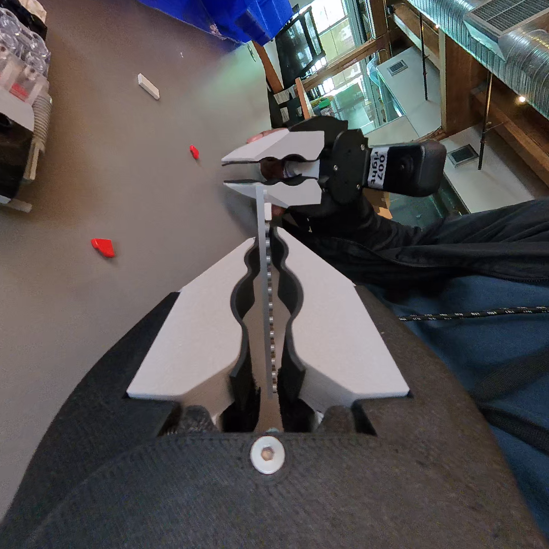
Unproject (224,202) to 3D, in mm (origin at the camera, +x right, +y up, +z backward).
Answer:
(-46, 66, -249)

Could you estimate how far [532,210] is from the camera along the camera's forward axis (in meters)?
0.330

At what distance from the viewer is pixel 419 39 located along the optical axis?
190.96 inches

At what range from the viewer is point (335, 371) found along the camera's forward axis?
0.070 m

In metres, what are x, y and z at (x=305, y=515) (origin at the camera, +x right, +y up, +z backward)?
(0.005, -0.037, -0.045)

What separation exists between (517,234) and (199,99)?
14.81 inches

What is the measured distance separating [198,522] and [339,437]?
2.7cm

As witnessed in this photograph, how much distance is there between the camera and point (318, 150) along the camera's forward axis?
26.4 centimetres

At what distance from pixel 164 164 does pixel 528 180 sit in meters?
5.385

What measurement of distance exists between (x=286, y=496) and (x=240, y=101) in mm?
447

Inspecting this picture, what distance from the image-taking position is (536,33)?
2.372 meters

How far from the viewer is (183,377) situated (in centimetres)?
6.8

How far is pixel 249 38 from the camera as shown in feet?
1.554

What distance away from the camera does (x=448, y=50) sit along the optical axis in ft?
12.885

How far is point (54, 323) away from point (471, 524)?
0.122 m

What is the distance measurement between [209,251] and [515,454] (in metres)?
0.279

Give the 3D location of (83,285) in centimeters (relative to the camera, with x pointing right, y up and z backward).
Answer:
(-7.7, -0.4, -11.1)

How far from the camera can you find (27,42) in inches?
3.68
